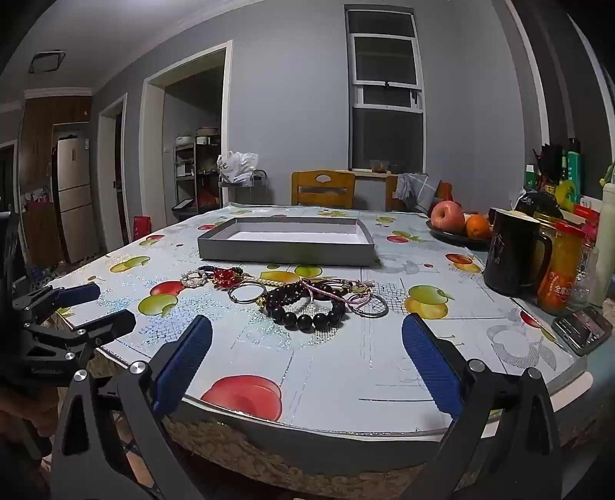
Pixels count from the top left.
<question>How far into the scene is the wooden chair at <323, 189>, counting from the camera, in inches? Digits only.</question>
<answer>59.9</answer>
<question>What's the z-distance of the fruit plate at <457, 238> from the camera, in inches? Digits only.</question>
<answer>18.3</answer>
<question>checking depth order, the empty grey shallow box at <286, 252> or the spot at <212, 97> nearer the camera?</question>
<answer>empty grey shallow box at <286, 252></answer>
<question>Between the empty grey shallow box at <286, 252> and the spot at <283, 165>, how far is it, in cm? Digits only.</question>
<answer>136.5</answer>
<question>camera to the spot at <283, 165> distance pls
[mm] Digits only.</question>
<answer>1585</answer>
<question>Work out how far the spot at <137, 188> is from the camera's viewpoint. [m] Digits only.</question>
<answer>2.044</answer>
